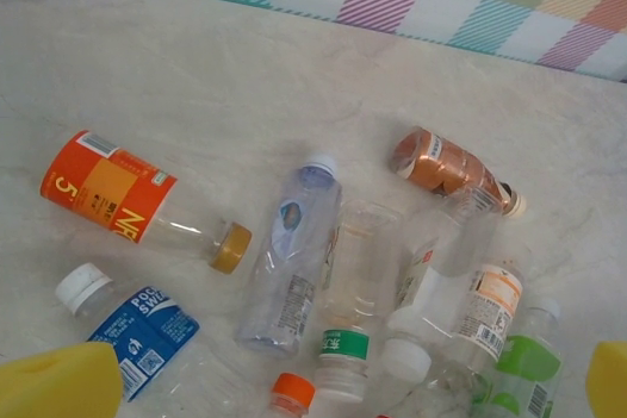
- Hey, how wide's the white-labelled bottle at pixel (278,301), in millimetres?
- 50 millimetres.
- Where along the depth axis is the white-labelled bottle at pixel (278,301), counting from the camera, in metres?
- 0.349 metres.
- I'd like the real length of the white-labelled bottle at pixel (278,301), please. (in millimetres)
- 181 millimetres.
